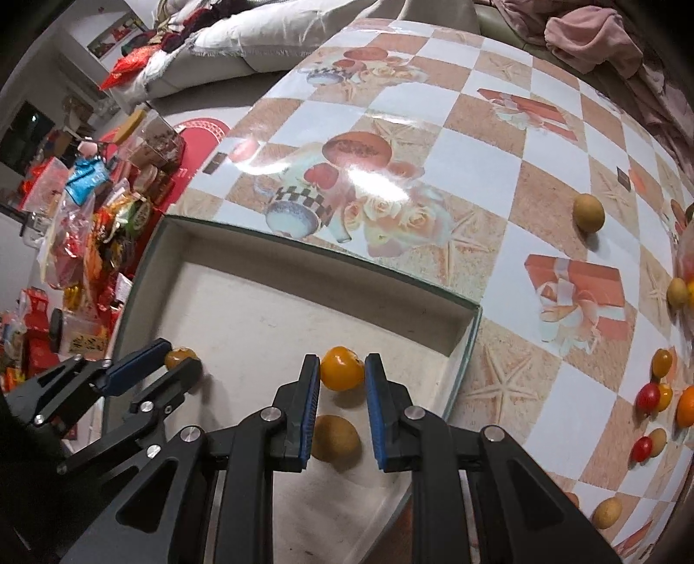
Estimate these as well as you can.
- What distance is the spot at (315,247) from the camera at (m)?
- 0.128 metres
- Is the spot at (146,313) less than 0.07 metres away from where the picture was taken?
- No
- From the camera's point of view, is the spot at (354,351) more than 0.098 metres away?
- Yes
